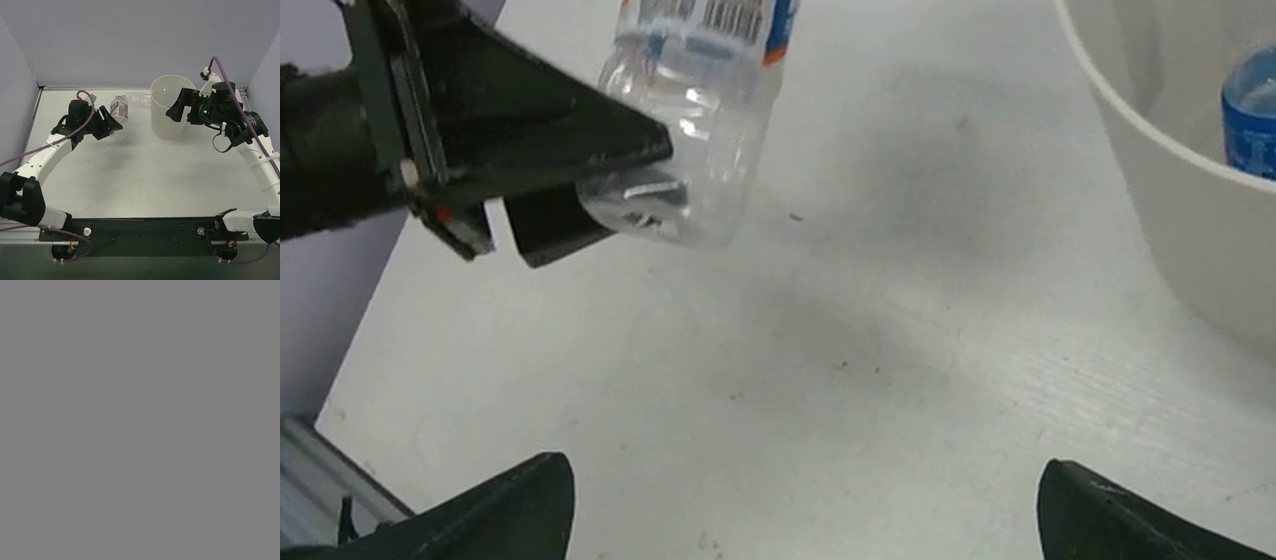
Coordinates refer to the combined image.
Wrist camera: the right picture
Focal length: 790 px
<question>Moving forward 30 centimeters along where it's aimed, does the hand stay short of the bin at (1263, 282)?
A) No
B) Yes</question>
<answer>A) No</answer>
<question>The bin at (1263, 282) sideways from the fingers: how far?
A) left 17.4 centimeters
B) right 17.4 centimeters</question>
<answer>B) right 17.4 centimeters</answer>
